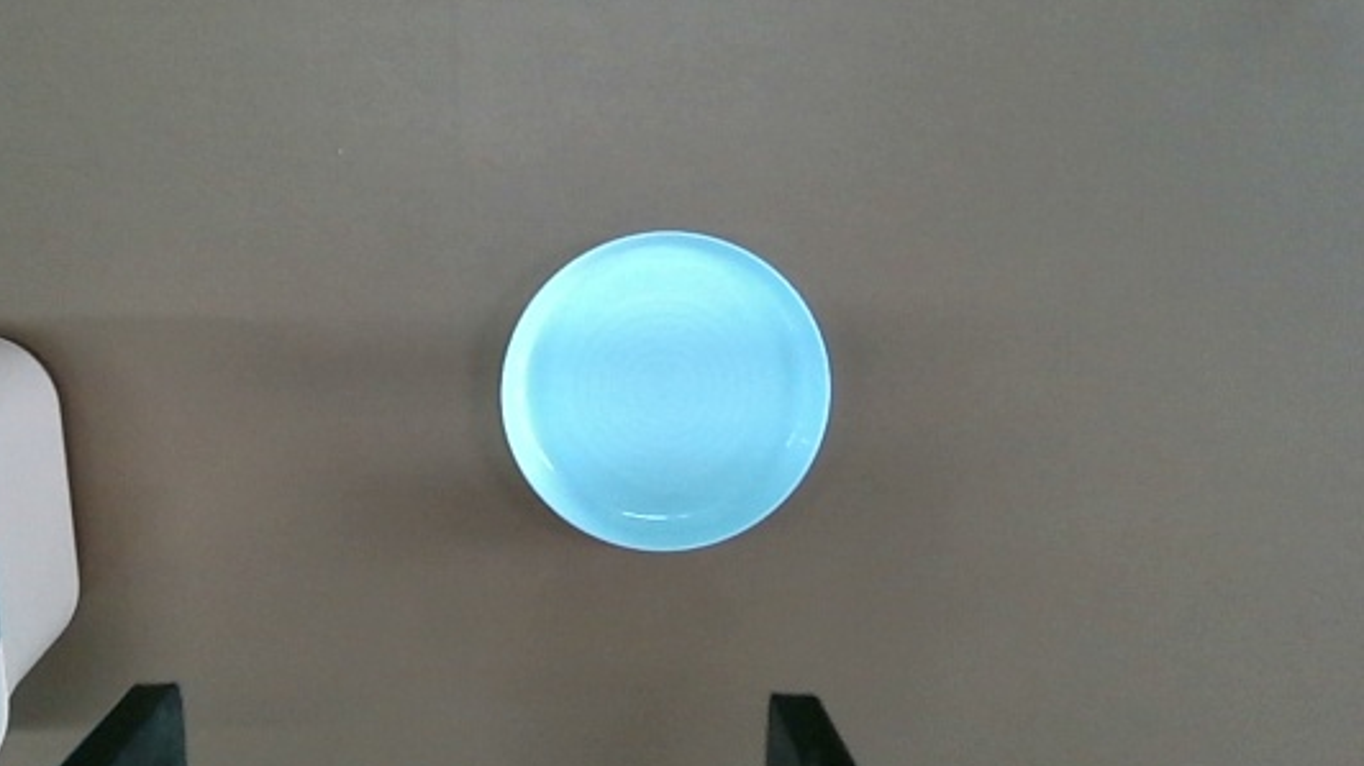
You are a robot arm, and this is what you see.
Q: Estimate the light blue plate near x=665, y=365's real width, not how big it looks in the image.
A: Approx. 7.3 in.
Q: What depth would a depth sensor at the camera report for the light blue plate near x=665, y=365?
A: Approx. 22.5 in.
